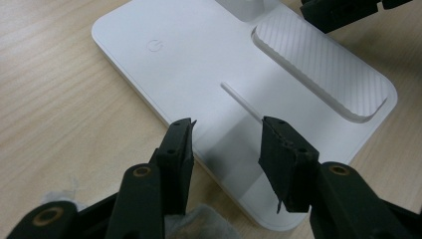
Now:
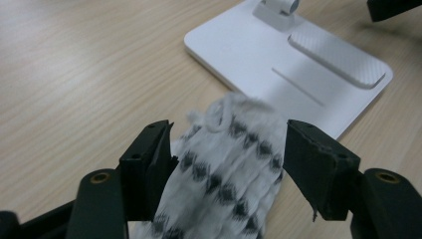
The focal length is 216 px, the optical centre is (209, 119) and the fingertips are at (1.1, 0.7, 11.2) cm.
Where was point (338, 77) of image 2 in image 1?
[322, 101]
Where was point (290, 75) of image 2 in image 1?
[248, 96]
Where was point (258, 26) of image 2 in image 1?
[208, 9]
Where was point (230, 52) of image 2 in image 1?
[159, 54]
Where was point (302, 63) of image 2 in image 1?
[269, 76]
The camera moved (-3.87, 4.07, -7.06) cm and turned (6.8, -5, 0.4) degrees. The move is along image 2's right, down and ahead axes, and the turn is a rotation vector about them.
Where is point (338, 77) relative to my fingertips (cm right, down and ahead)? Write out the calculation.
In image 1: (322, 101)
Lens distortion: small
Without the rotation = (322, 101) rotated by (-6.8, 5, -0.4) degrees = (347, 126)
Parallax in y = 126 - 77 = 49 px
Pixels from centre = 126 - 119 = 7 px
Depth = (focal length * move down - pixels from centre * move ahead) / parallax = (216 * 4.07 - 7 * (-7.06)) / 49 = (879.12 - (-49.42)) / 49 = 928.54 / 49 = 18.9 cm
Right of the camera = (x - centre x) * depth / focal length = (338 - 209) * 18.9 / 216 = 11.3 cm
Down from the camera = (y - centre y) * depth / focal length = (77 - 119) * 18.9 / 216 = -3.7 cm
From the fingertips = (right, down, depth) - fingertips = (11.3, -3.7, 18.9) - (1.1, 0.7, 11.2) = (10.2, -4.4, 7.7) cm
Is that point where the fingertips would close? no
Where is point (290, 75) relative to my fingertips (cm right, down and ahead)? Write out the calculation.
In image 1: (248, 96)
Lens distortion: small
Without the rotation = (248, 96) rotated by (-6.8, 5, -0.4) degrees = (267, 121)
Parallax in y = 121 - 75 = 46 px
Pixels from centre = 121 - 119 = 2 px
Depth = (focal length * move down - pixels from centre * move ahead) / parallax = (216 * 4.07 - 2 * (-7.06)) / 46 = (879.12 - (-14.12)) / 46 = 893.24 / 46 = 19.4 cm
Right of the camera = (x - centre x) * depth / focal length = (290 - 209) * 19.4 / 216 = 7.3 cm
Down from the camera = (y - centre y) * depth / focal length = (75 - 119) * 19.4 / 216 = -4.0 cm
From the fingertips = (right, down, depth) - fingertips = (7.3, -4.0, 19.4) - (1.1, 0.7, 11.2) = (6.2, -4.7, 8.2) cm
Is that point where the fingertips would close? no
